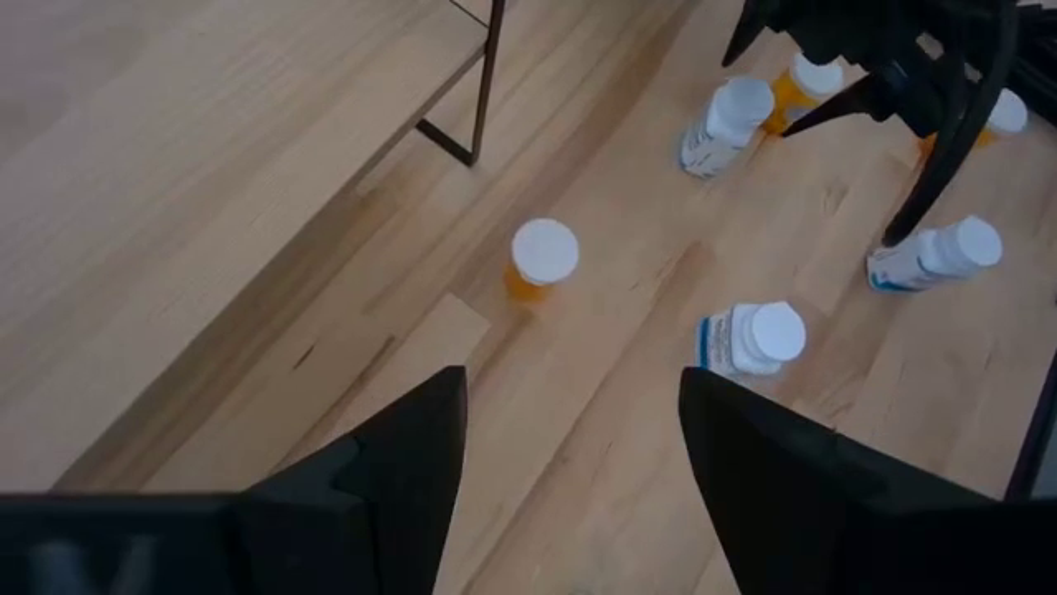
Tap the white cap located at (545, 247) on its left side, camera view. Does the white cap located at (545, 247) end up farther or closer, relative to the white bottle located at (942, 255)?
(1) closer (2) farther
1
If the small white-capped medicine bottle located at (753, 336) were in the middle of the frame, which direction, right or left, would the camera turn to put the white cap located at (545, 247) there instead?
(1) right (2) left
2
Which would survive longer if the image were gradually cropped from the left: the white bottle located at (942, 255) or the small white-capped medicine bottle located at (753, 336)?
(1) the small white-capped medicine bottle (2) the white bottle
2
